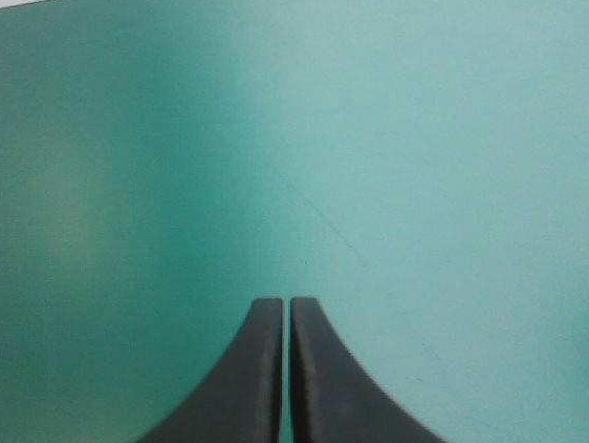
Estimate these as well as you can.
I want to know how far the spot at [423, 28] is from the spot at [301, 195].
Options: 19.7 centimetres | 34.9 centimetres | 11.1 centimetres

19.7 centimetres

Tell me the distance from the viewpoint to the spot at [572, 349].
Options: 36.9 centimetres | 69.7 centimetres | 131.5 centimetres

36.9 centimetres

How far is the spot at [49, 207] from where the picture was taken?
Options: 89.6 centimetres | 42.2 centimetres

42.2 centimetres

The spot at [301, 195] — depth?
Options: 26.0 centimetres | 41.7 centimetres

41.7 centimetres

What's the straight distance from the spot at [49, 207] over to the spot at [572, 349]?
Options: 67.4 centimetres | 40.7 centimetres | 24.6 centimetres

40.7 centimetres

Distance of the spot at [140, 129] from the lens?
Options: 24.3 centimetres | 44.4 centimetres

44.4 centimetres

Let me know the depth of the spot at [31, 191].
Options: 42.8 centimetres | 21.3 centimetres | 30.2 centimetres

42.8 centimetres

How far into the scene is the spot at [6, 172], counting from the camera?
Options: 30.0 centimetres | 43.5 centimetres | 62.9 centimetres

43.5 centimetres

